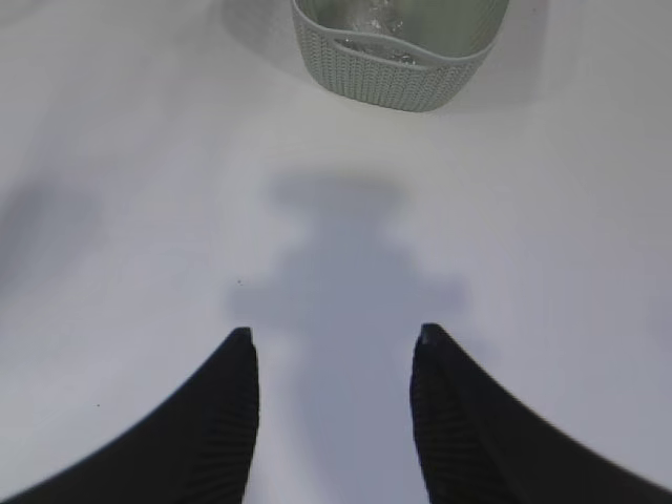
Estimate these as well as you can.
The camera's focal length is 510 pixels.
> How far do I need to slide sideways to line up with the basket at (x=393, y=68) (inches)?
1.9 inches to the right
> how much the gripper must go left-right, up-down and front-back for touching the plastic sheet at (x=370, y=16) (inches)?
1.4 inches to the right, 2.3 inches up and 13.8 inches forward
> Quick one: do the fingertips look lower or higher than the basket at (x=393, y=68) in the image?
lower
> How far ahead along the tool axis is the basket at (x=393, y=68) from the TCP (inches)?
10.9 inches
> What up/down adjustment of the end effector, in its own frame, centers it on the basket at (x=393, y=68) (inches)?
1.1 inches up
